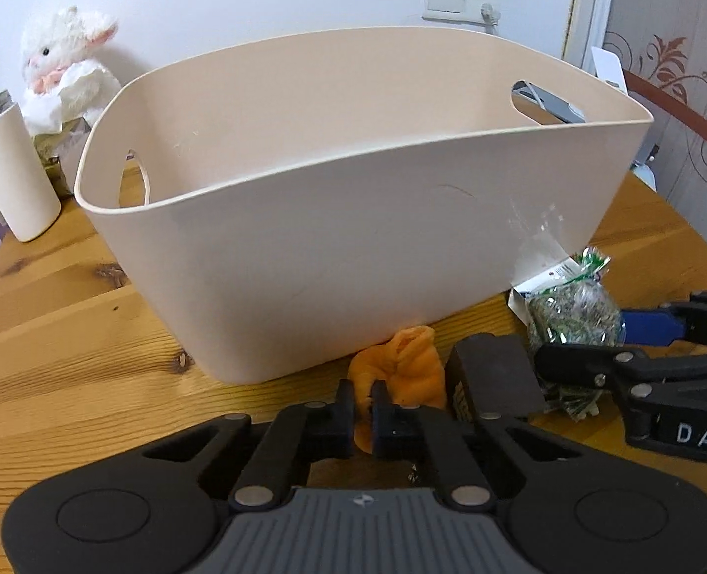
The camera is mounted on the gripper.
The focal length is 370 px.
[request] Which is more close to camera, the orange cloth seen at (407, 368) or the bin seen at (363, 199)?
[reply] bin
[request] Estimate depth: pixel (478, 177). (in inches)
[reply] 4.4
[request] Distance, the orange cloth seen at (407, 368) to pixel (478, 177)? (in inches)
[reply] 3.2
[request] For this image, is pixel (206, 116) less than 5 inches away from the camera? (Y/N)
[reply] N
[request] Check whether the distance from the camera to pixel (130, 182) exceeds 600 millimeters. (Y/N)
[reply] N
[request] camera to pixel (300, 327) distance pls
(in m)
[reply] 0.139
